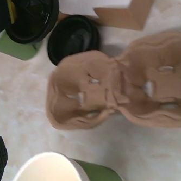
Query: The pulp cup carrier near 130,80, left of the hand or right of it?
Result: Right
Query: Robot self-check: advance 40 centimetres in gripper direction; still short of the pulp cup carrier near 130,80?
Result: No
